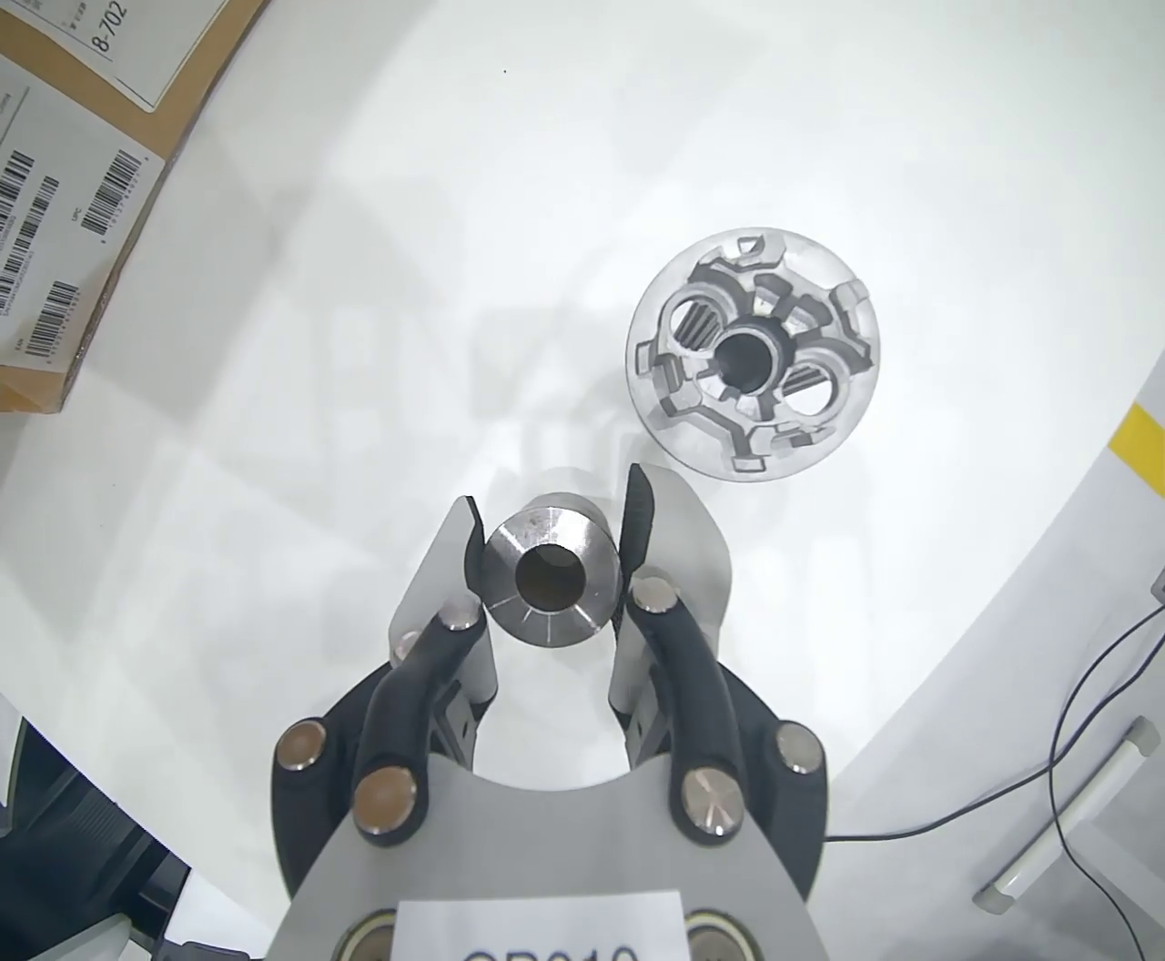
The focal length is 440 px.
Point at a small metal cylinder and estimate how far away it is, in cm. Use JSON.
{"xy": [552, 581], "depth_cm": 10.5}
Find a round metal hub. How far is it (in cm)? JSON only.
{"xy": [751, 354], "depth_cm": 9.8}
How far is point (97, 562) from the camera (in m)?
0.183
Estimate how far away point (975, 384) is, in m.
0.144
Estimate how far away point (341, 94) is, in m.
0.154
